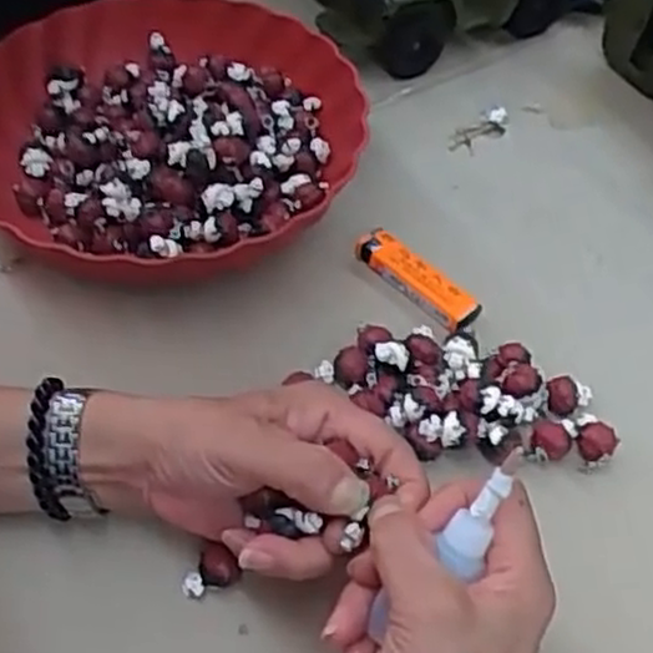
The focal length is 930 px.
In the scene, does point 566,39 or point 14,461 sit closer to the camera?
point 14,461

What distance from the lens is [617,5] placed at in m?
0.66

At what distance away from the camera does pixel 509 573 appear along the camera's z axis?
0.34m

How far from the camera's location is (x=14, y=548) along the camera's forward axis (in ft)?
1.45

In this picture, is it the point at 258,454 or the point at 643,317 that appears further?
the point at 643,317

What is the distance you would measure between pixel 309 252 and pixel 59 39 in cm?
21.6

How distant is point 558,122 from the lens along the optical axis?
25.16 inches

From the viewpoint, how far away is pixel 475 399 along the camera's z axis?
0.47 m

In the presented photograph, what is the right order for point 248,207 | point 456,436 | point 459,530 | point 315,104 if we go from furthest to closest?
point 315,104 → point 248,207 → point 456,436 → point 459,530

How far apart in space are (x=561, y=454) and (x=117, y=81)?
0.37 metres

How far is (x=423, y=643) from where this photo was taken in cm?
31.1

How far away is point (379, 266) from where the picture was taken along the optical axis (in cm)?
54.0

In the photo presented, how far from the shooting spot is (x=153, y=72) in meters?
0.62

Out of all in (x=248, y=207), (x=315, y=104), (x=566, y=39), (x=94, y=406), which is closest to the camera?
(x=94, y=406)

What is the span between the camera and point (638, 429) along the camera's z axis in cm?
49.6

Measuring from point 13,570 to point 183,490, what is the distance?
10.7cm

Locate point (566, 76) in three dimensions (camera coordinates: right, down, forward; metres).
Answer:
(0.173, -0.180, 0.674)

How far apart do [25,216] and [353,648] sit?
1.087 feet

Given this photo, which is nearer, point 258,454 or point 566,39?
point 258,454

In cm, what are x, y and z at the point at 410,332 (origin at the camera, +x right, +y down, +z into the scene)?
(4.6, 0.3, 51.0)

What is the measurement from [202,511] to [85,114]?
303 mm

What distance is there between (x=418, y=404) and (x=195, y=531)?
129 millimetres

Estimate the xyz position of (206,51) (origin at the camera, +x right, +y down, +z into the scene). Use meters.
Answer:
(-0.080, -0.183, 0.627)
